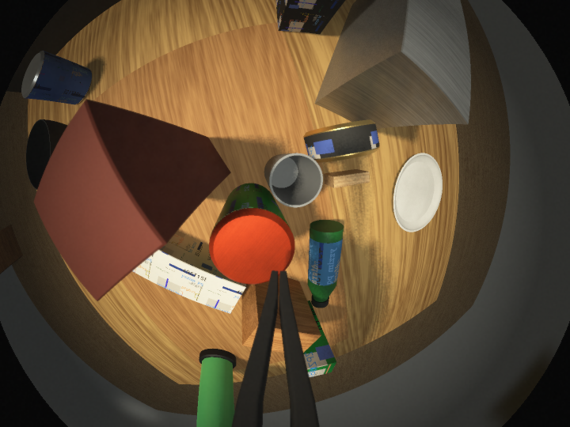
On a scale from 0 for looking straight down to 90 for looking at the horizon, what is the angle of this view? 21 deg
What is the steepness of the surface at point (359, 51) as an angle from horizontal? 90 deg
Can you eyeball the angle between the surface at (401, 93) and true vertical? 0 deg
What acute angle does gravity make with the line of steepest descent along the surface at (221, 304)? 90 deg
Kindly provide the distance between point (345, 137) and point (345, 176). 2.7 in
